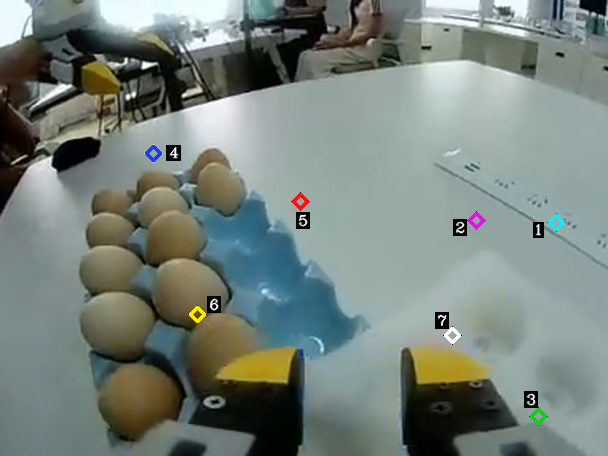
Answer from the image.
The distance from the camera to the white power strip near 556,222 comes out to 239 mm.
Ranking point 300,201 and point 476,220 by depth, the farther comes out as point 300,201.
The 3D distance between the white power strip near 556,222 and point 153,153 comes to 499 mm.
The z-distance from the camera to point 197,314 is 158 mm.
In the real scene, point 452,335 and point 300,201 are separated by 195 mm, point to point.
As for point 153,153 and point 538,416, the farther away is point 153,153.
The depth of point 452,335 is 145 mm.
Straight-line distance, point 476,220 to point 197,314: 227 mm.
